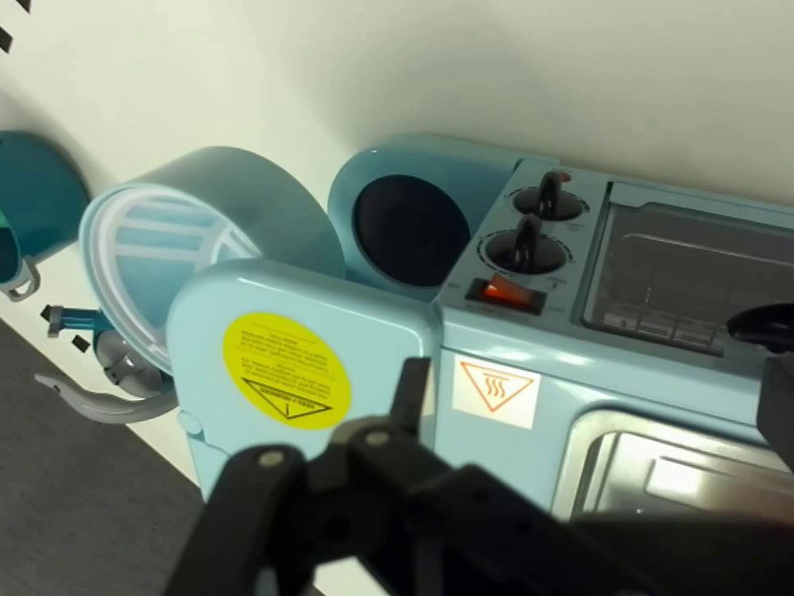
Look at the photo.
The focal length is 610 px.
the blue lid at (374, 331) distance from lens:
236 millimeters.
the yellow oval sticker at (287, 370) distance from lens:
263 millimeters.
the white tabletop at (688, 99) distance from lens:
353 millimeters.
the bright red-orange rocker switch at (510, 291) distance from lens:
243 millimeters.
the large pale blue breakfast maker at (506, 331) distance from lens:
231 millimeters.
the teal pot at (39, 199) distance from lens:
494 millimeters.
